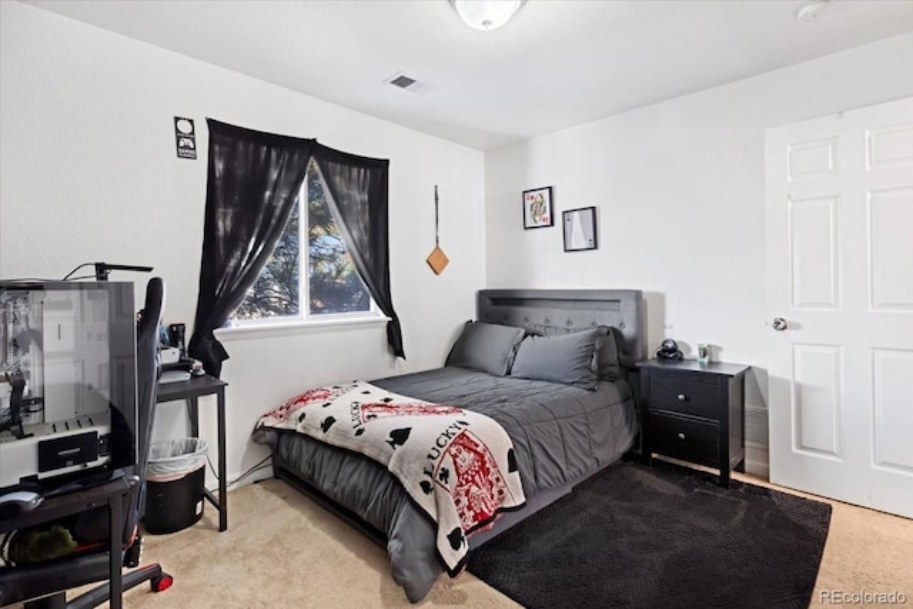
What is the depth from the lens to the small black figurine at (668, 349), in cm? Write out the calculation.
Edges: (656, 353), (683, 353)
Real size across the line of sight ≈ 18.1 cm
Apparent size = 683 − 656 = 27 px
Focal length ≈ 470 px
Distance from the camera = focal length × real size / apparent size = 470 × 18.1 / 27 = 315.1 cm
